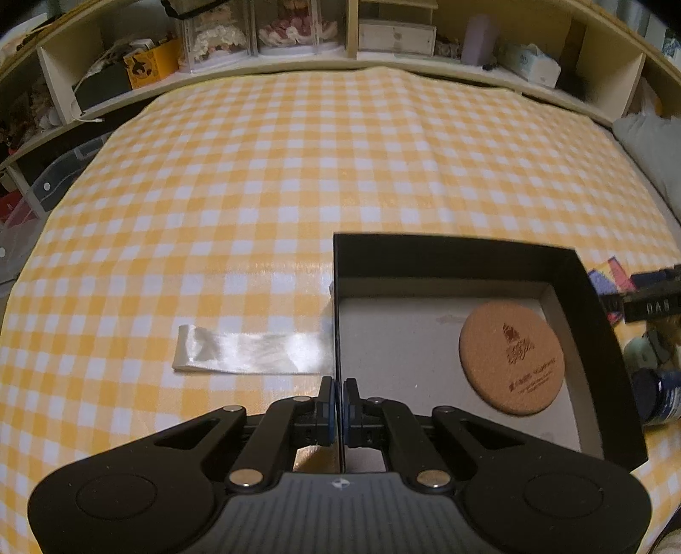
In camera coordinates, the round cork coaster seen at (511,360) has a depth of 21.2 cm.
The distance between the lens and the black open box seen at (596,324) is 17.8 cm.
Point (425,337) lies at roughly 22.9 cm from the camera.
Depth comparison of point (193,197) and point (84,379): the farther is point (193,197).
Measured from the camera, point (425,255) is 21.4 cm away.
The estimated distance from point (84,379) to the round cork coaster seen at (511,360) is 34.1 cm.
In this image, the depth of point (345,318) is roughly 23.4 cm.
Relative to the camera, point (441,249) sits at a depth of 20.8 cm.
